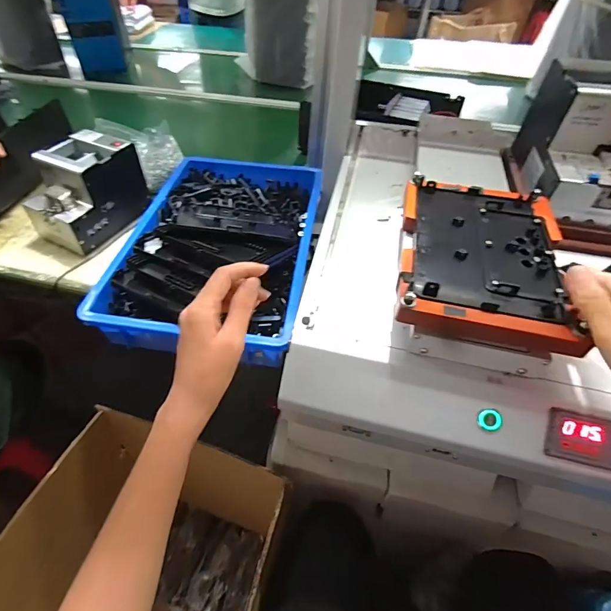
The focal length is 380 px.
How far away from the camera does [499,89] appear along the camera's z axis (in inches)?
51.18

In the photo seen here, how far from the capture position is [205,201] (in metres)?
0.657

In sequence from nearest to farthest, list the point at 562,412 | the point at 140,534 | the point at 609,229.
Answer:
the point at 140,534 < the point at 562,412 < the point at 609,229

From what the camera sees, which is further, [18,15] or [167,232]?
[18,15]

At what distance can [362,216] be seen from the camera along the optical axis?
1.747ft

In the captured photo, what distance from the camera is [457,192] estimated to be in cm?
46.9

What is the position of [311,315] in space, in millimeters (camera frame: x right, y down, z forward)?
(5, 10, 412)

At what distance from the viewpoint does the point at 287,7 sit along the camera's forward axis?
43.27 inches

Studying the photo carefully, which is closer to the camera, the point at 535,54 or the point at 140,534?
the point at 140,534

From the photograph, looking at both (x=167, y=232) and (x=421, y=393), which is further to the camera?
(x=167, y=232)

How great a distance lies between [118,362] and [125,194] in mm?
537

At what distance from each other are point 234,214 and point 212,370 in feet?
1.241

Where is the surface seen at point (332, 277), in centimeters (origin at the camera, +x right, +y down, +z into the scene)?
(3.0, -3.4, 45.5)

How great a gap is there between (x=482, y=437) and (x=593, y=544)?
1.420 feet

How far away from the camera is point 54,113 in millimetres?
800

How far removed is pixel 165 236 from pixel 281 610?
535 mm

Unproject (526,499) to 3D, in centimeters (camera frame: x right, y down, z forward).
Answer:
(33.4, 29.5, 62.1)

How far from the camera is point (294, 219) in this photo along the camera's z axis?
26.20 inches

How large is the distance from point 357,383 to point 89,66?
5.076ft

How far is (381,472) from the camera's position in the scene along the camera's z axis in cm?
65.1

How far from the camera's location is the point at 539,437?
0.366m

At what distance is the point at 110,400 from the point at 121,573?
83.1 centimetres

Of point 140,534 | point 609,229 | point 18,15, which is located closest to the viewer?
point 140,534
